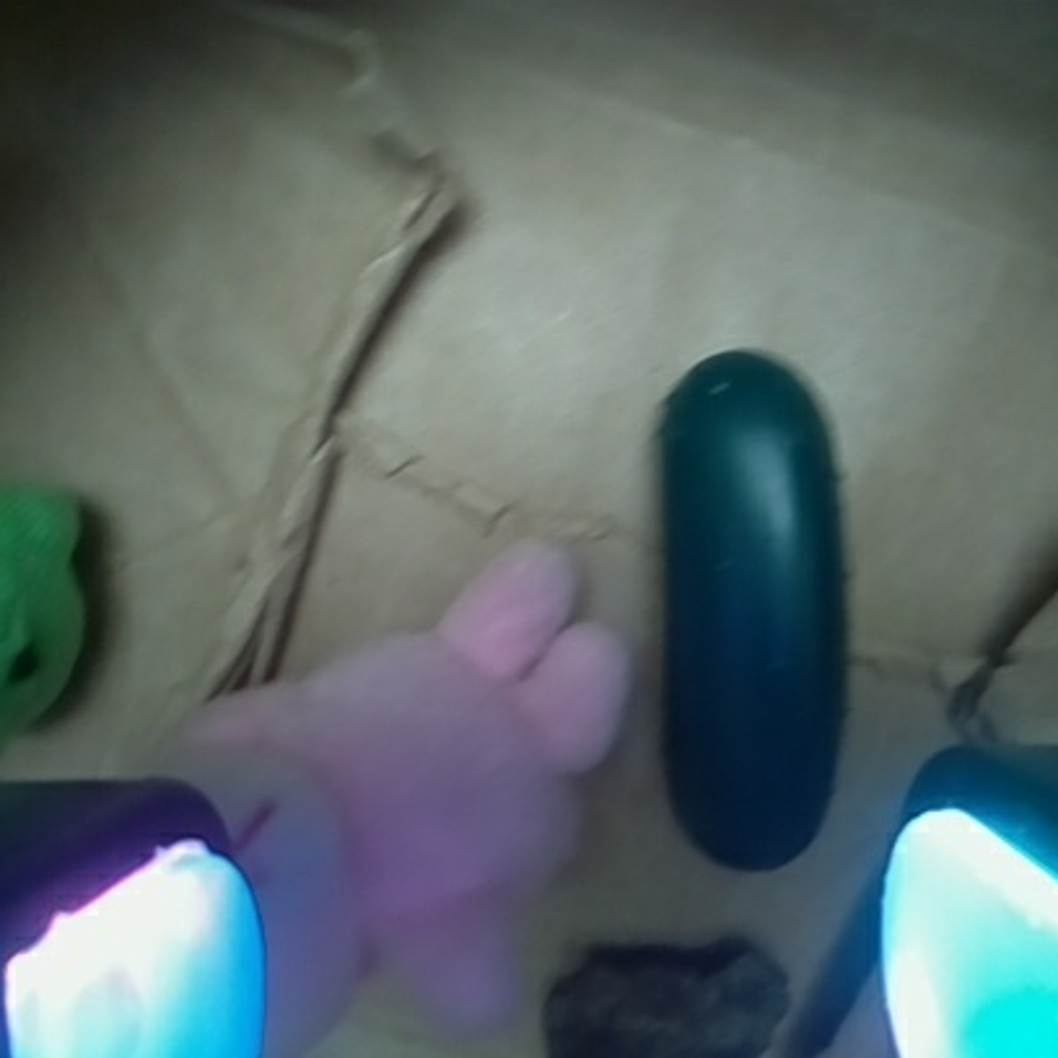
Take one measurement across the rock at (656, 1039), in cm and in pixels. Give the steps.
Real span: about 3.5 cm
Endpoints: (545, 1039), (771, 1039)
Span in pixels = 771 - 545 = 226 px
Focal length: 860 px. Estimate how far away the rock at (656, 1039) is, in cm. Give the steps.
Depth = focal length * real span / span in pixels = 860 * 3.5 / 226 = 13.3 cm
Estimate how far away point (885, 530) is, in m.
0.132
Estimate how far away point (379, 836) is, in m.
0.100
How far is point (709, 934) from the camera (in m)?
0.142
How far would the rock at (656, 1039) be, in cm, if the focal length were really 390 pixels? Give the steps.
Depth = focal length * real span / span in pixels = 390 * 3.5 / 226 = 6.0 cm
